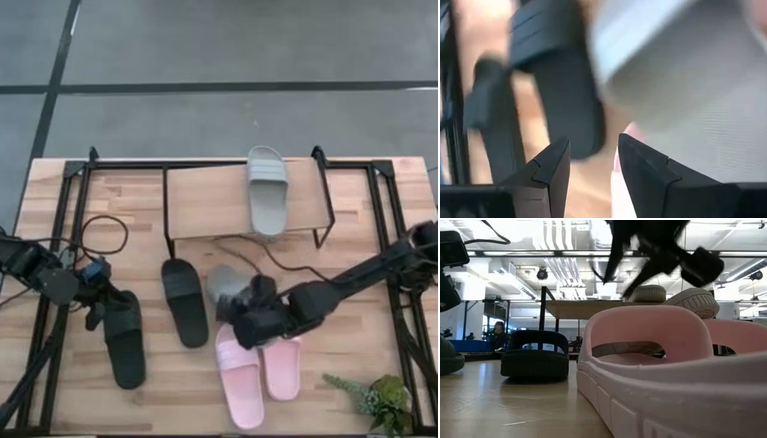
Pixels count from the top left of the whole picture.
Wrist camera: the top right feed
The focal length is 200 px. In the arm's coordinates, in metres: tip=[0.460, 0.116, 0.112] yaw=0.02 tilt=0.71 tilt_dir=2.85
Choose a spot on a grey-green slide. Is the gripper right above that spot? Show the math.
Grey-green slide: pixel (690, 73)
Going straight down, the gripper lands at: (637, 126)
Error right in the image ≈ 0.034 m
Error up in the image ≈ 0.039 m
Image right, in the arm's axes = (cos(yaw), sin(yaw)) = (cos(0.02), sin(0.02)) = (1.000, 0.020)
Image up, in the arm's axes = (-sin(yaw), cos(yaw)) = (-0.020, 1.000)
Move = error right × image right + error up × image up = 0.034 × (1.000, 0.020) + 0.039 × (-0.020, 1.000) = (0.033, 0.040) m
Goal = tip + move = (0.460, 0.116) + (0.033, 0.040) = (0.493, 0.156) m
Distance to move = √(0.033² + 0.040²) = 0.052 m
Lined up (within 0.02 m)? 0.052 ≥ 0.02, so no
